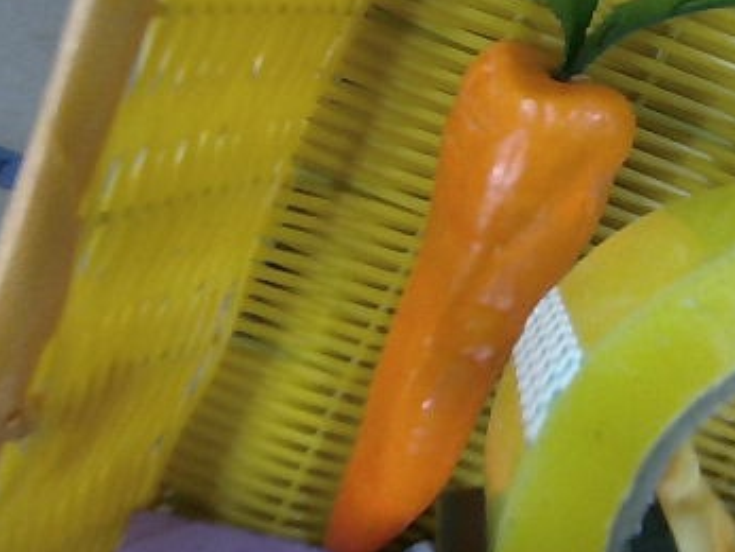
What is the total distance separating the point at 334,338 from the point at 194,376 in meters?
0.03

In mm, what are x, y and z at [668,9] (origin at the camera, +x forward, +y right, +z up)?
(192, 61, 54)

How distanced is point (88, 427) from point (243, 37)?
0.292 ft

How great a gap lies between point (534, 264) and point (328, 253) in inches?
2.20

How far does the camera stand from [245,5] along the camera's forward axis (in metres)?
0.18

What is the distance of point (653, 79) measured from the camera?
0.21m

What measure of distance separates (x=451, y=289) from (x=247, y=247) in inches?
2.07

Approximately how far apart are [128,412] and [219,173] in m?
0.06

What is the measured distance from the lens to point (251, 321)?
244 mm

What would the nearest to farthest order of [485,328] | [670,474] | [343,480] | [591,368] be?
[591,368], [485,328], [670,474], [343,480]

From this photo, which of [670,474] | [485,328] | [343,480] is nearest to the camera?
[485,328]

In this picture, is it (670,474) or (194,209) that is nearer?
(194,209)

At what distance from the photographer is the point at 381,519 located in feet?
0.80

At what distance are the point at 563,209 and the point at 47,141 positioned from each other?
3.77 inches

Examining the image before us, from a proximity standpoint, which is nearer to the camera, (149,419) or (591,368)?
(591,368)

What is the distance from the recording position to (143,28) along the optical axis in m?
0.16

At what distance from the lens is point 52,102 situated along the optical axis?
0.534 feet

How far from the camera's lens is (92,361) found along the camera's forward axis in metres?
0.20

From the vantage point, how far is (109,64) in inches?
6.38

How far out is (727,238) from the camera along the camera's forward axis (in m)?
0.12

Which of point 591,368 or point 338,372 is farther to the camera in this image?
point 338,372

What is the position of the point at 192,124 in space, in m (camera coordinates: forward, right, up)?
(0.188, -0.033, 0.029)

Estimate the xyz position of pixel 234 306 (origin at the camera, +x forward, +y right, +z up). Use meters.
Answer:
(0.240, -0.031, -0.007)
